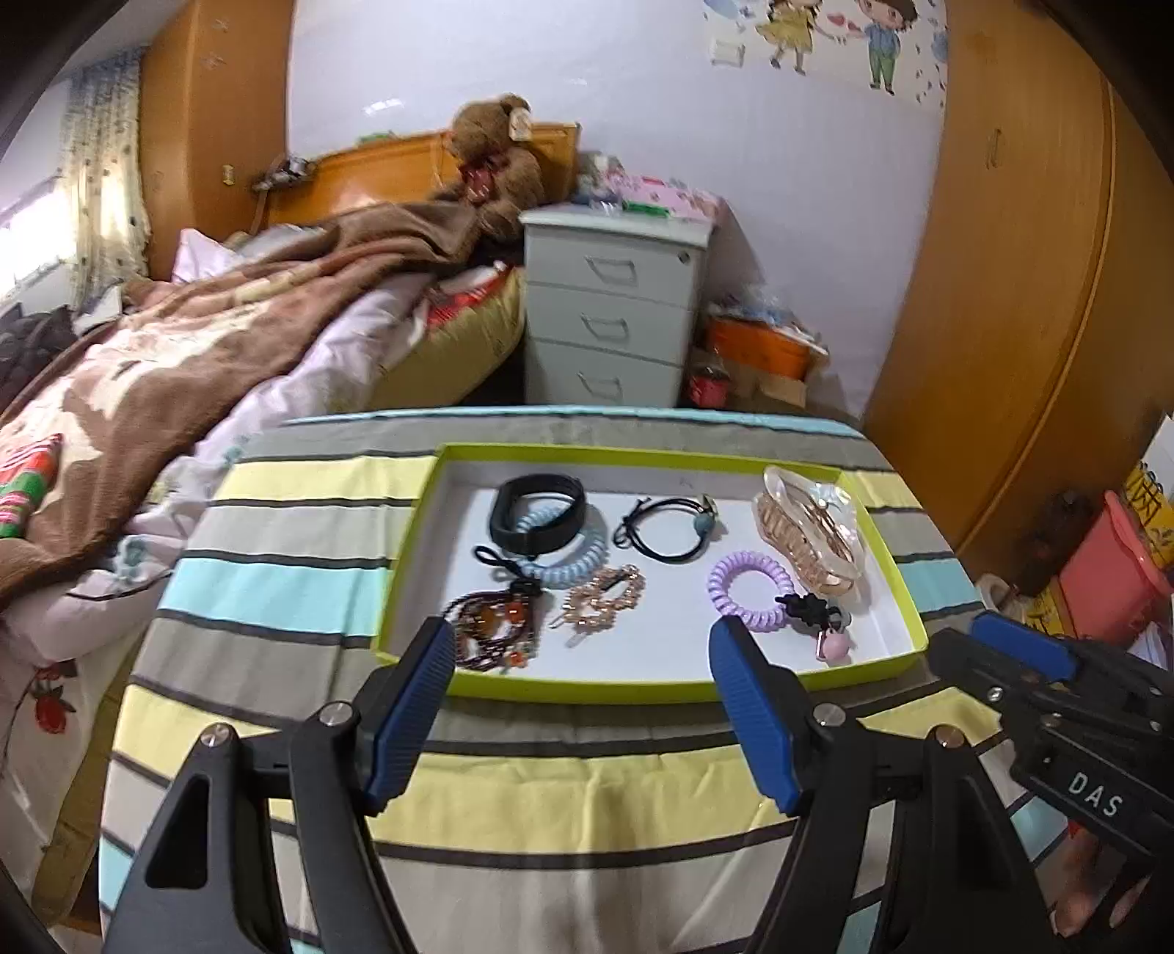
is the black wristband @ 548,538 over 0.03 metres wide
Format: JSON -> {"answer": true}
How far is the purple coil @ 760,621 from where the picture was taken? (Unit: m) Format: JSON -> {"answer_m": 0.222}
